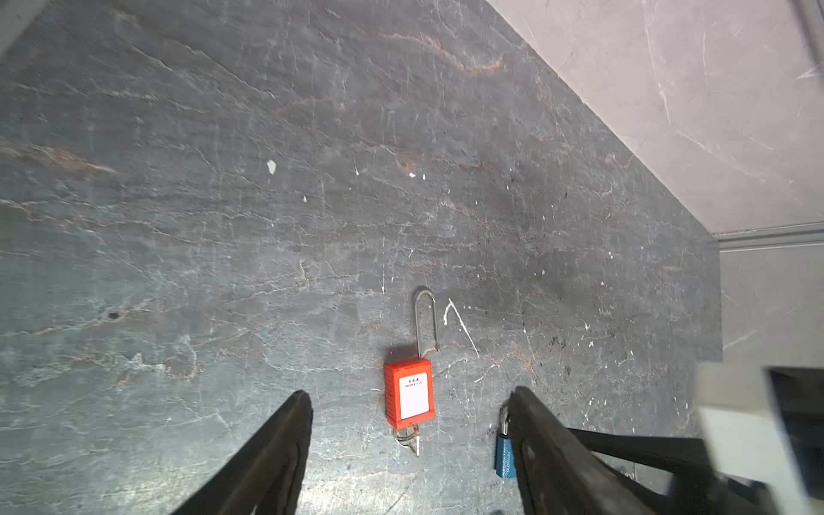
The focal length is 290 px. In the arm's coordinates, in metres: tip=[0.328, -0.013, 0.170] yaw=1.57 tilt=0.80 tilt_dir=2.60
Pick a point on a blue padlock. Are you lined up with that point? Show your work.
Blue padlock: pixel (504, 471)
Where the gripper would land if lowered straight down: (314, 348)
Error right in the picture ≈ 0.195 m
Error up in the picture ≈ -0.124 m
Picture right, in the arm's axes = (cos(yaw), sin(yaw)) = (cos(1.57), sin(1.57)) = (0.001, 1.000)
Picture up, in the arm's axes = (-sin(yaw), cos(yaw)) = (-1.000, 0.001)
Move = error right * picture right + error up * picture up = 0.195 * (0.001, 1.000) + (-0.124) * (-1.000, 0.001) = (0.124, 0.195) m
Target = tip + move = (0.328, -0.013) + (0.124, 0.195) = (0.452, 0.182) m
Length of the move = sqrt(0.124^2 + 0.195^2) = 0.231 m
Lined up (within 0.02 m)? 0.231 >= 0.02, so no
